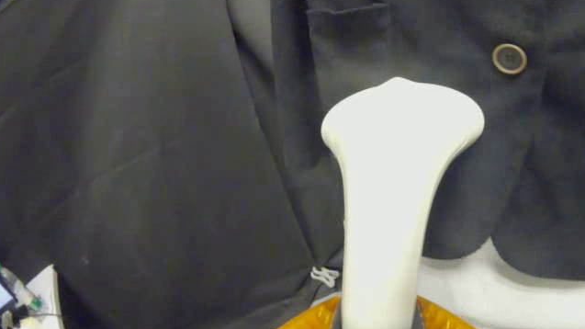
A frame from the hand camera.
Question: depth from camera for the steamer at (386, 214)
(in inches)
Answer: It's roughly 4.8 inches from the lens.

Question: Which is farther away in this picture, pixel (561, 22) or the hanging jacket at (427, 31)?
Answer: The hanging jacket at (427, 31) is deeper.

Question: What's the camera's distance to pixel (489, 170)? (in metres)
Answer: Estimated at 0.174 metres.

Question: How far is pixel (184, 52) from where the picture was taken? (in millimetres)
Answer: I'd say 759 millimetres.

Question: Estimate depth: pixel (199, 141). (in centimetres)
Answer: 85.8 centimetres or so.

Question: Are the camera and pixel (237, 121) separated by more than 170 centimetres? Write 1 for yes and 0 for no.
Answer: 0

